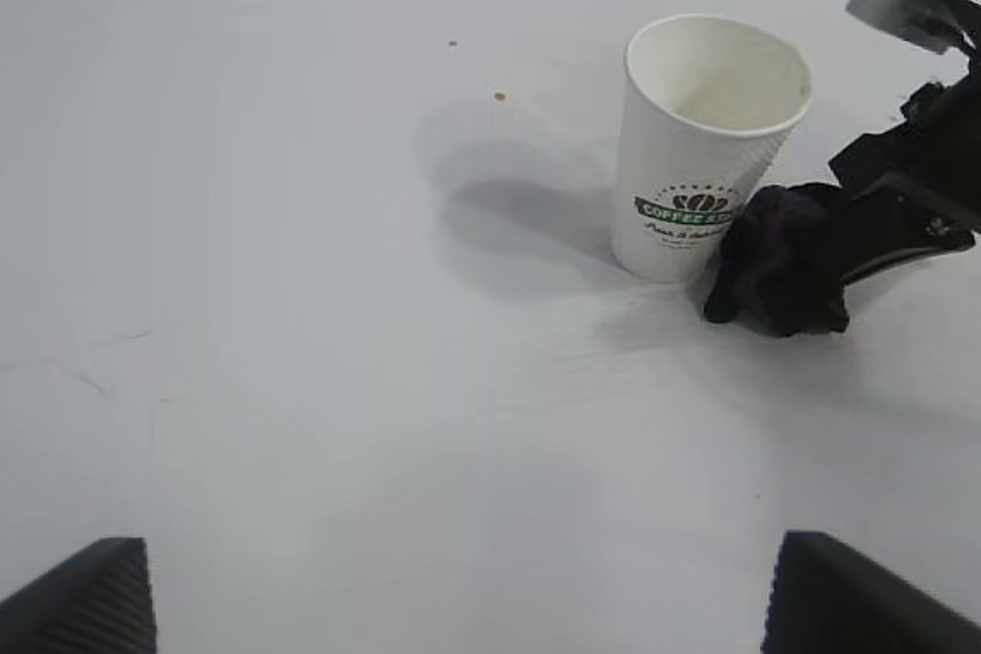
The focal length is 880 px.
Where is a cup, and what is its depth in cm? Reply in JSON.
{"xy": [719, 93], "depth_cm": 42.6}
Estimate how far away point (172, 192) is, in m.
0.493
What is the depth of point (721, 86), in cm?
42.5
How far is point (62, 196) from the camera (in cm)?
48.6
